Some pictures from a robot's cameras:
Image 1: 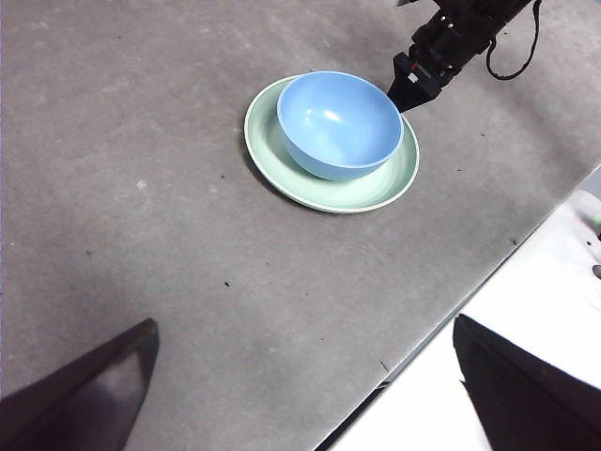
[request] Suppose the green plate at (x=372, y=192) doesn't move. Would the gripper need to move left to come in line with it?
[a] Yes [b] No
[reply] [b]
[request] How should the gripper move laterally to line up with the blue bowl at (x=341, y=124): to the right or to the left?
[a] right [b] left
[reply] [a]
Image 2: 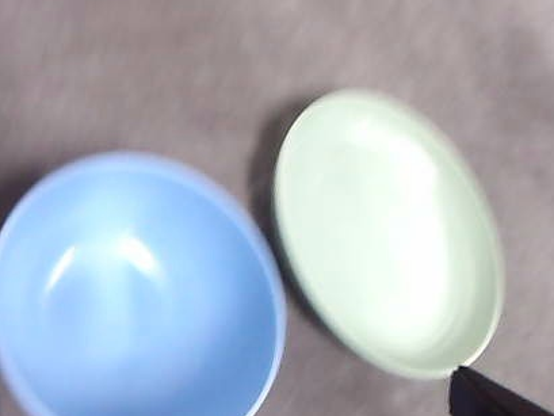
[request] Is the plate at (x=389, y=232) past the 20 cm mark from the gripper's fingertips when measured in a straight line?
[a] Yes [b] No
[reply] [a]
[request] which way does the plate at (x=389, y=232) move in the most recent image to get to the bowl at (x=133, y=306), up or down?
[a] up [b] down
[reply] [b]
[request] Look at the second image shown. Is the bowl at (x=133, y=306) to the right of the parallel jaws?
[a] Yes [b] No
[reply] [b]
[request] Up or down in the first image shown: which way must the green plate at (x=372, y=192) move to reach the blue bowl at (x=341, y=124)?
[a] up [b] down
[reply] [a]
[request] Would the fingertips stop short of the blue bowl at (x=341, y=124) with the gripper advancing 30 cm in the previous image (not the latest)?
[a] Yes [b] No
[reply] [a]
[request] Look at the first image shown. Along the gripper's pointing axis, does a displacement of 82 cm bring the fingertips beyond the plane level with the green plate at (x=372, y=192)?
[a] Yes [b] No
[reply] [a]
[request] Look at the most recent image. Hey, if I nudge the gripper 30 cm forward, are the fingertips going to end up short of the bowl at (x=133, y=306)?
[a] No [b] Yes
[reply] [a]
